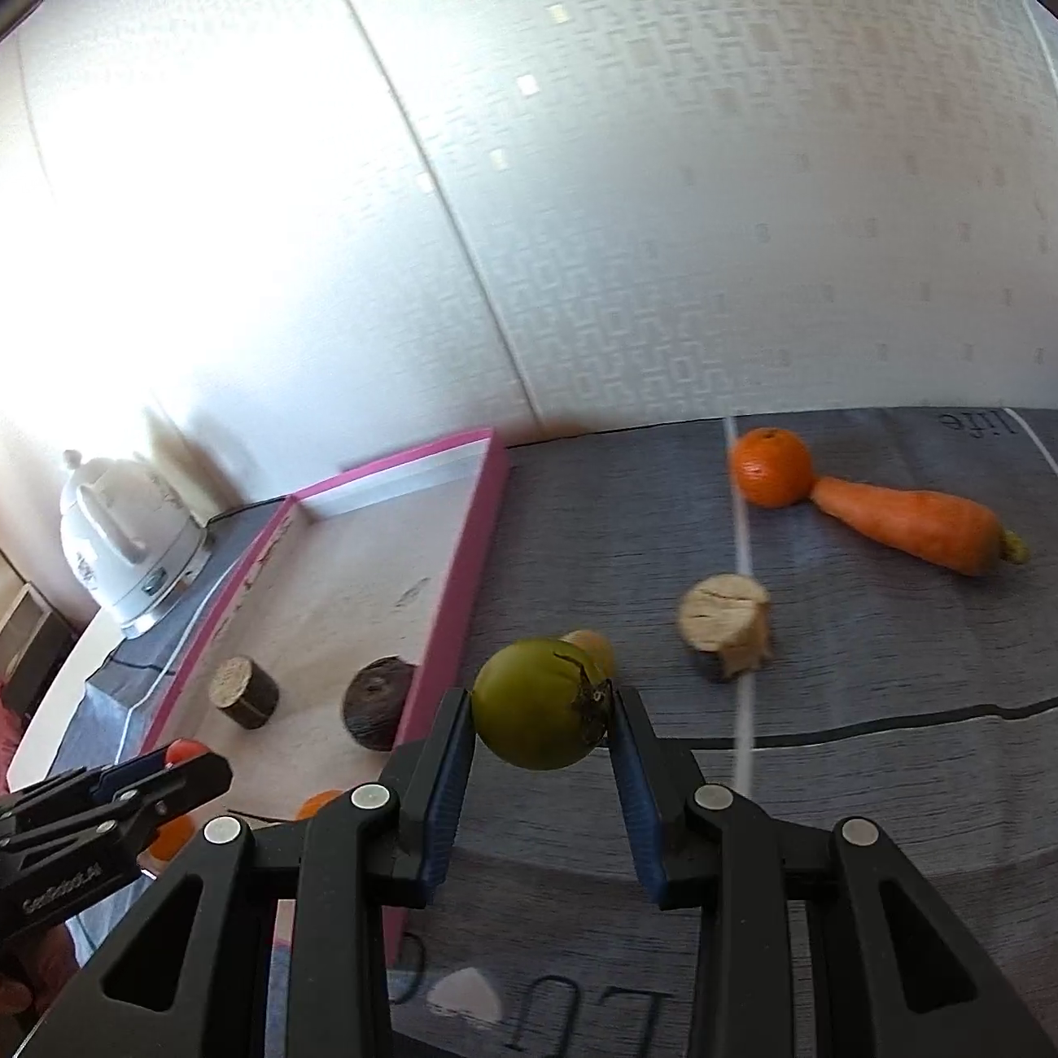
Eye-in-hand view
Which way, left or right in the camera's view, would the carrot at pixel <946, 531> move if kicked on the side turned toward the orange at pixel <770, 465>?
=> Right.
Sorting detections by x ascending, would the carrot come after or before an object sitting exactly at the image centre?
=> After.
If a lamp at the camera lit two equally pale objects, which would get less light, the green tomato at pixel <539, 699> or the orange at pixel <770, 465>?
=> The orange.
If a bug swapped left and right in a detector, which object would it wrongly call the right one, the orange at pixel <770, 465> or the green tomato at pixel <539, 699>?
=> The green tomato.
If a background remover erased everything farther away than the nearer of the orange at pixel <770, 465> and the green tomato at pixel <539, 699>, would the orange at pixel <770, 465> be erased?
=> Yes.
